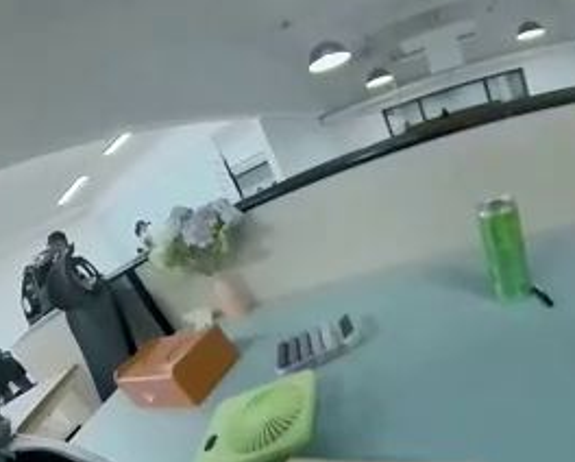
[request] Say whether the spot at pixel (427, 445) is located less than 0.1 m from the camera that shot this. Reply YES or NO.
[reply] NO.
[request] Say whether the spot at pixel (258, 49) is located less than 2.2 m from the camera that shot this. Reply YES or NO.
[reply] NO.
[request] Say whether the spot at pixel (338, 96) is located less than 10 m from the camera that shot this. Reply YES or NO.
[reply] YES.
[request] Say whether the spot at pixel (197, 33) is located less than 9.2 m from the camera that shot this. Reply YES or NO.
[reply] YES.
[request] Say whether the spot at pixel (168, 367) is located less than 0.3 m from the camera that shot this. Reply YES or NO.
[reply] NO.
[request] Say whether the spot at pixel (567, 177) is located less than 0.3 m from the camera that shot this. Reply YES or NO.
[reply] NO.
